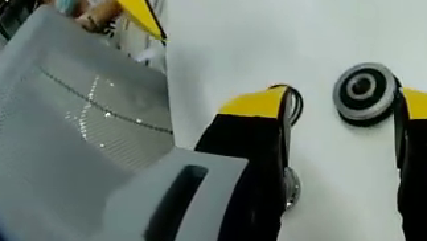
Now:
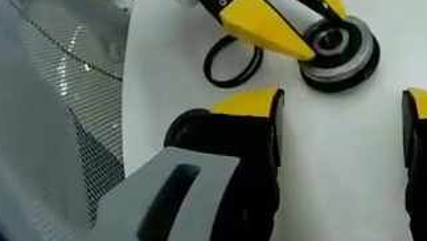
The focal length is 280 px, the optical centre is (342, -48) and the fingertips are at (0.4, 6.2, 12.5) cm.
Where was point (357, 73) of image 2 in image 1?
[386, 110]
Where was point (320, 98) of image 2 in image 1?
[355, 132]
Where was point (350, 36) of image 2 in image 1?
[377, 81]
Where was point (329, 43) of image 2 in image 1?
[360, 88]
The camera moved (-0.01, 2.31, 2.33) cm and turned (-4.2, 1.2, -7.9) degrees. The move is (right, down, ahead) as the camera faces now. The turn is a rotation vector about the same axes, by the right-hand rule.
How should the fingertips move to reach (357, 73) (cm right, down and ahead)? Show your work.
Same point in image 1: (386, 110)
Lens distortion: too large to triangulate
Estimated depth: about 12.7 cm
Right of the camera: about 0.7 cm
Down from the camera: about 5.9 cm
Offset = (right, down, depth) - fingertips = (0.7, 5.9, 12.7) - (0.4, 6.2, 12.5) = (0.3, -0.3, 0.2) cm
Would the fingertips close on that exact spot? yes
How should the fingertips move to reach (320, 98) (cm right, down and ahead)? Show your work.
Same point in image 1: (355, 132)
Lens distortion: too large to triangulate
Estimated depth: about 13.4 cm
Right of the camera: about -1.2 cm
Down from the camera: about 7.7 cm
Offset = (right, down, depth) - fingertips = (-1.2, 7.7, 13.4) - (0.4, 6.2, 12.5) = (-1.6, 1.5, 0.9) cm
Would the fingertips close on that exact spot? maybe
